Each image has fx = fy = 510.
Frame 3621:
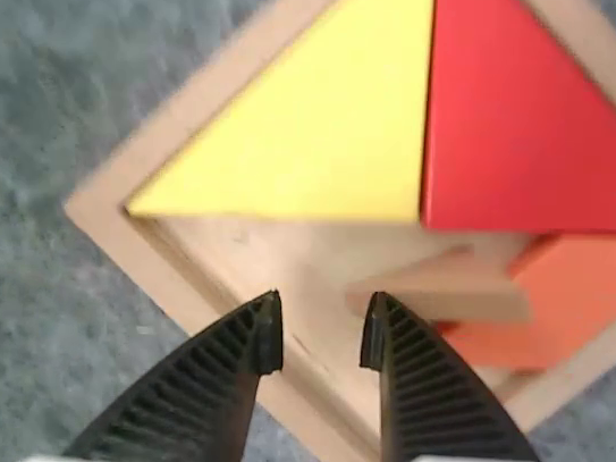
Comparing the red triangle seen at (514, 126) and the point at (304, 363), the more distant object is the point at (304, 363).
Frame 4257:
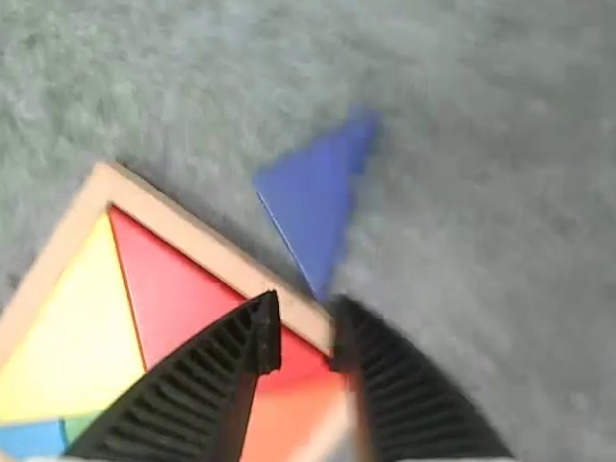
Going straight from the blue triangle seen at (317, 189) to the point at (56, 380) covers 0.118 metres.
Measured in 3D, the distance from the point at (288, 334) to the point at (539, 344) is 0.092 metres.
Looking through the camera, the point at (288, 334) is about 0.182 metres away.
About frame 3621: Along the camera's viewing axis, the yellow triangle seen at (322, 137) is 0.123 metres out.
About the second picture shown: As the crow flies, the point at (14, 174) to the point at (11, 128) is 0.015 metres.
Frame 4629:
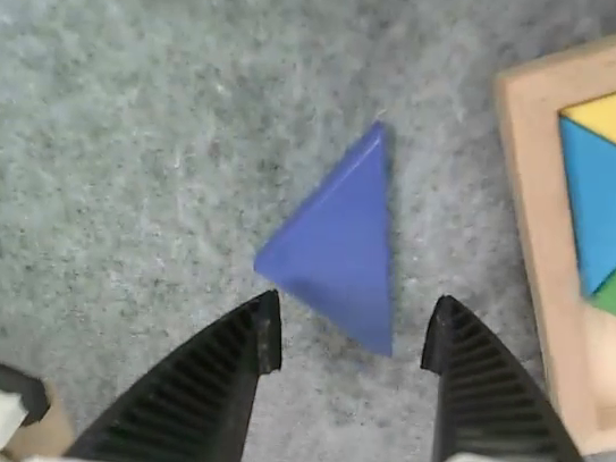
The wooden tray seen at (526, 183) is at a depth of 0.124 metres.
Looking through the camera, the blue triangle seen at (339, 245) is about 0.140 metres away.
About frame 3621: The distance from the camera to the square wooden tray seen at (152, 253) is 0.131 metres.
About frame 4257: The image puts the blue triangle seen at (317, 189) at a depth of 0.173 metres.
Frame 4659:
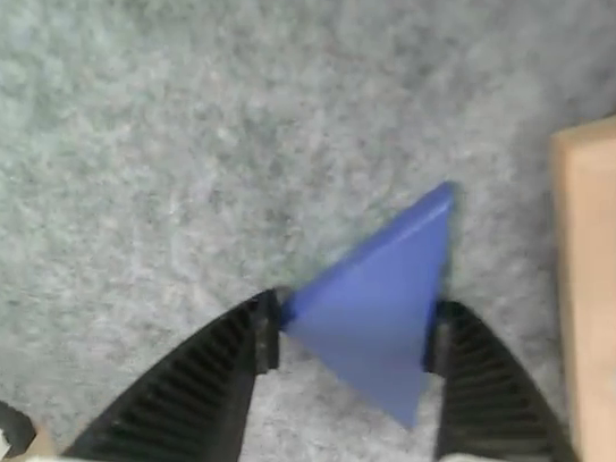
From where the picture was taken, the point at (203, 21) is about 0.100 metres away.
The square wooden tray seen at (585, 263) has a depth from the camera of 0.109 metres.
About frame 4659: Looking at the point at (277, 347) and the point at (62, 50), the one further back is the point at (277, 347).
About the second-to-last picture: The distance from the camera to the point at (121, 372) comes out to 0.165 metres.
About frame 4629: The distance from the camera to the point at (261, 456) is 0.184 metres.
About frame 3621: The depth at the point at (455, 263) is 0.132 metres.
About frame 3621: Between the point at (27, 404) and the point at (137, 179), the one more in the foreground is the point at (137, 179).
